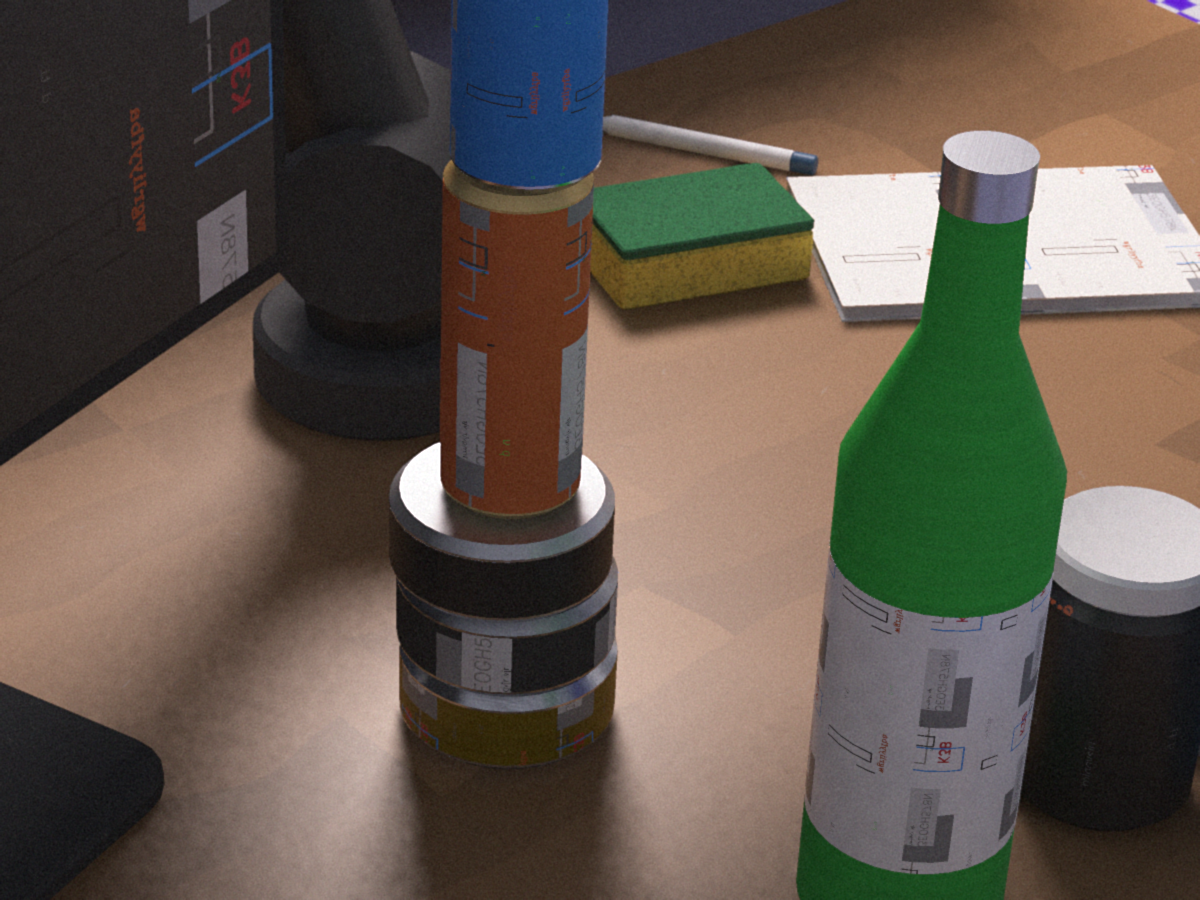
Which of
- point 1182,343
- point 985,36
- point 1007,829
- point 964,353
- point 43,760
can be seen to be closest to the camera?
point 964,353

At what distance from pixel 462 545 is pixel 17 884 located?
0.20 metres

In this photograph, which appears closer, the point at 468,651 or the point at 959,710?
the point at 959,710

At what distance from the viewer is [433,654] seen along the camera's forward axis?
108.9cm

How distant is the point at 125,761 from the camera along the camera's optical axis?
109.1 centimetres

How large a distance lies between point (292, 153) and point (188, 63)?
0.549 ft

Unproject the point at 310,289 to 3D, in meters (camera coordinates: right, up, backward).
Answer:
(-0.127, 0.071, -1.272)

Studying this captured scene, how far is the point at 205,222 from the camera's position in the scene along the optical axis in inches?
44.88

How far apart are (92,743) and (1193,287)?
0.62 meters

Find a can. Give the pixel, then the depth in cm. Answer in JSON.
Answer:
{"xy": [498, 551], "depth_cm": 105.3}

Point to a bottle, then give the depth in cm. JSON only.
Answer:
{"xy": [938, 572], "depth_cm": 94.1}

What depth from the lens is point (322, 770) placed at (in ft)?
3.63

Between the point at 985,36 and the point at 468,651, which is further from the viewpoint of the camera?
the point at 985,36

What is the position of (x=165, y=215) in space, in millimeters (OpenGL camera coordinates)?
(-167, 90, -1114)

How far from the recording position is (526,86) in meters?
0.97

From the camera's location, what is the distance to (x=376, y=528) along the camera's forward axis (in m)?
1.25

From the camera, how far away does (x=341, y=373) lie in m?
1.29

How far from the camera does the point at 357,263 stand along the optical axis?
126.3 cm

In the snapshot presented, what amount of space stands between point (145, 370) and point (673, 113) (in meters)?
0.39
